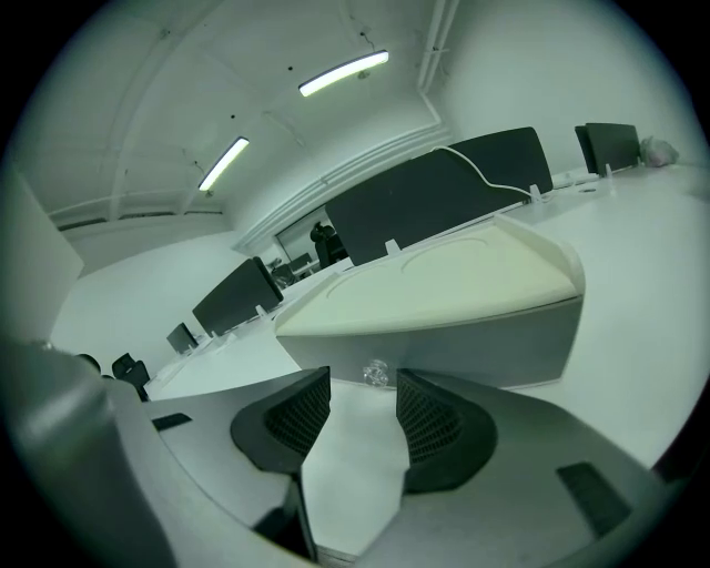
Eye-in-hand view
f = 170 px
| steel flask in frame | no |
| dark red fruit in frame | no |
